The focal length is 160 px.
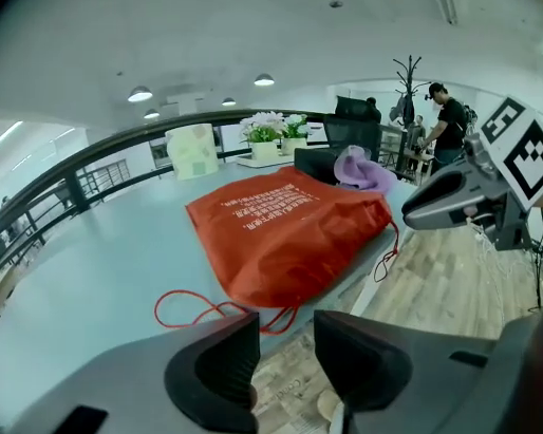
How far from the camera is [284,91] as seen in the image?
426.4 cm

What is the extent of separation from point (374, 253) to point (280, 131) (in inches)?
22.51

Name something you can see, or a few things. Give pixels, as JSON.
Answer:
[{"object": "long black railing", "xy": [73, 178]}, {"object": "coat stand", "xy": [409, 71]}]

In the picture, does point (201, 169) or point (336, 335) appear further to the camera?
point (201, 169)

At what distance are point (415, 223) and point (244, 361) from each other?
21.9 cm

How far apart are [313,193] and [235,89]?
20.878ft

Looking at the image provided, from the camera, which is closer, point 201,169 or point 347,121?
point 201,169

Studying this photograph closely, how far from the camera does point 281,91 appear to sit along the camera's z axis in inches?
169.78

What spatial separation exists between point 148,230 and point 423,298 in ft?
4.618

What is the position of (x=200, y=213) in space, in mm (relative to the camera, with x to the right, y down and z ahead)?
(-120, -7, 262)

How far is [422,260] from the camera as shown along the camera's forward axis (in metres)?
0.981

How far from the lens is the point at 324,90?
370.2 cm

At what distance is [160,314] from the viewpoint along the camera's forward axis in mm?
119

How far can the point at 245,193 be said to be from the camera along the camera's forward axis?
312 mm

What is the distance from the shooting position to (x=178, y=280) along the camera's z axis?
0.511 feet

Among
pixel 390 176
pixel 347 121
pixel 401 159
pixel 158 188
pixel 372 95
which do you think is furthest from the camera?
pixel 372 95

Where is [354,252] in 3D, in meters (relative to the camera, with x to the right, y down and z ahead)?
(0.090, 0.038, 0.157)

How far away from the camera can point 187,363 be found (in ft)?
0.125
